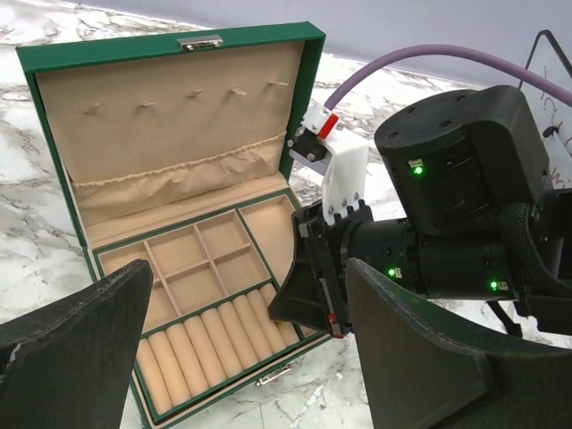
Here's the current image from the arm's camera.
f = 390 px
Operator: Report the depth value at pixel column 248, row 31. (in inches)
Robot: 11.9in from the camera.
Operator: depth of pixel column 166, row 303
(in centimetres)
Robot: Approximately 34.7cm.
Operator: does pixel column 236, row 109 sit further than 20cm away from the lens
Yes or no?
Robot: yes
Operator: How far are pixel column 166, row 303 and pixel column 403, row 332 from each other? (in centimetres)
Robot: About 29.5cm apart.
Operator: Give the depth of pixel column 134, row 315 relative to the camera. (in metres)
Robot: Around 0.125m.
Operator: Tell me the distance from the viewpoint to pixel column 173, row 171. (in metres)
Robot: The camera is 0.356m from pixel column 173, row 171.
